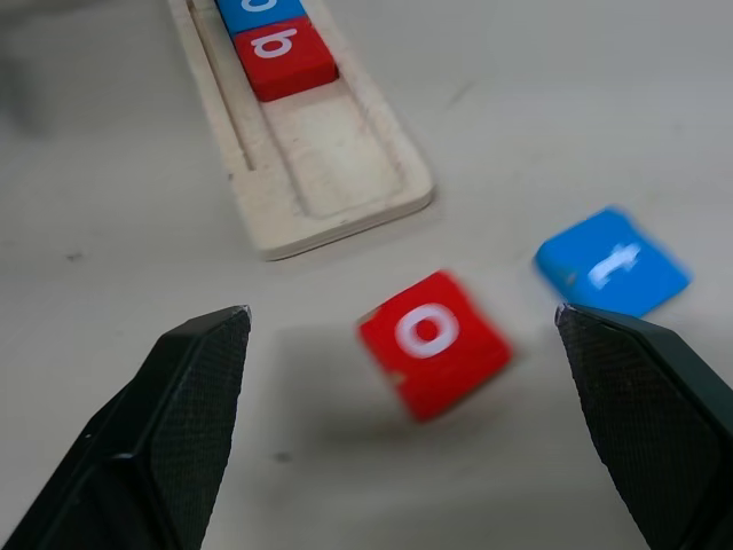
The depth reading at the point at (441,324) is five inches.
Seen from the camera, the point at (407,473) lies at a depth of four inches.
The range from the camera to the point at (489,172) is six inches.
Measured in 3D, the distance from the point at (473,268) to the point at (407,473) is two inches.
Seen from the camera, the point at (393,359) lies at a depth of four inches.
